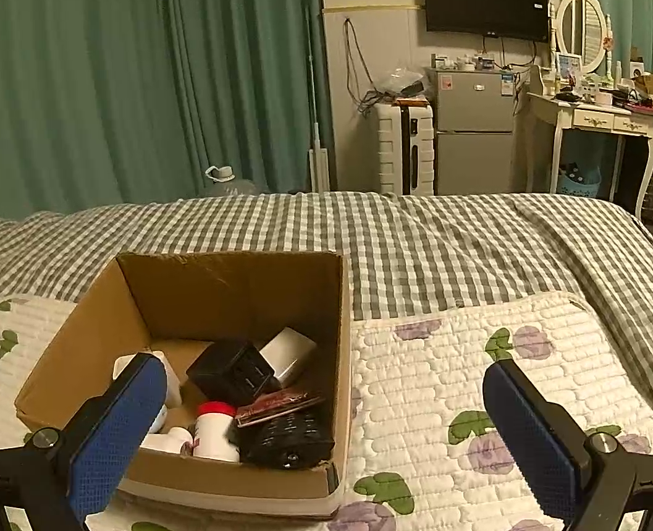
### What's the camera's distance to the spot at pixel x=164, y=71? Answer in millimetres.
1854

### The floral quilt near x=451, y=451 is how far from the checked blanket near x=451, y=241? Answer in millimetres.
293

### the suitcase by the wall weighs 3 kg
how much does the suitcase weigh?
the suitcase weighs 3 kg.

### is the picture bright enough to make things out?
yes, the room is lit well enough to see things clearly.

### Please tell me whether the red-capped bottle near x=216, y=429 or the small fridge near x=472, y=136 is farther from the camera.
small fridge

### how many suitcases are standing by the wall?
just one

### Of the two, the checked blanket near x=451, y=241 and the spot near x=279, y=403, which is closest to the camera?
spot near x=279, y=403

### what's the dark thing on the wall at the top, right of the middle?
it's a flat screen tv, partly cut off by the top edge.

